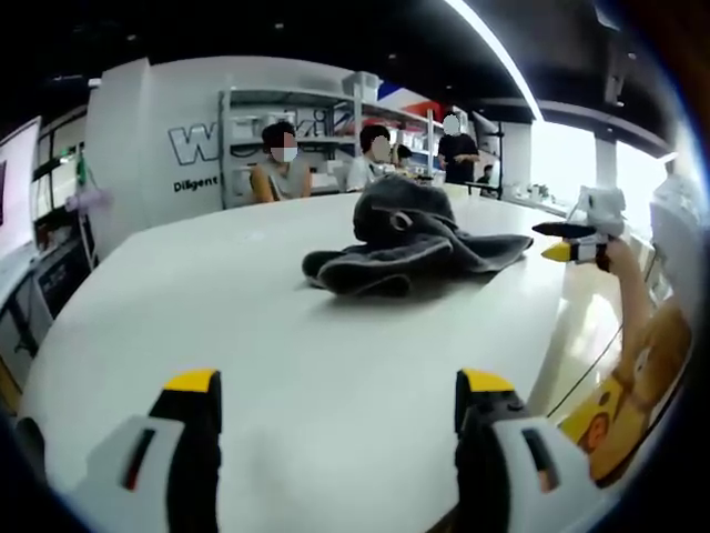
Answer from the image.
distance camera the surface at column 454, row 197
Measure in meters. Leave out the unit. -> 1.426
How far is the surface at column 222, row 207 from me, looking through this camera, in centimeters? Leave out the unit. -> 280.7
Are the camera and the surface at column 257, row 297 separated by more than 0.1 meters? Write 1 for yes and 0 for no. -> 1
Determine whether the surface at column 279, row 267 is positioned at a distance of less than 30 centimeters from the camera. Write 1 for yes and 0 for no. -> 0
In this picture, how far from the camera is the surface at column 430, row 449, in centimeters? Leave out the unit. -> 10.9
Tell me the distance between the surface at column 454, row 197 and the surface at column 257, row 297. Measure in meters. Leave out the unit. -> 1.501
